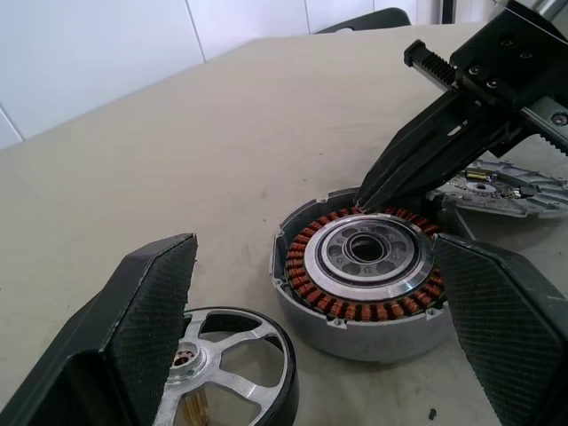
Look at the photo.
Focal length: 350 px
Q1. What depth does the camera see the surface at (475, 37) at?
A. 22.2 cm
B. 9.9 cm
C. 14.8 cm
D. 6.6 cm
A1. C.

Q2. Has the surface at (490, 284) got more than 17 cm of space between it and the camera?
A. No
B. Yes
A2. A.

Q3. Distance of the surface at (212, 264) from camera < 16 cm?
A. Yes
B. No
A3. B.

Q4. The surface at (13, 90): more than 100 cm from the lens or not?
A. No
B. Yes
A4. A.

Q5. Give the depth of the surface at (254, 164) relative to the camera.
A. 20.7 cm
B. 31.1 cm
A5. B.

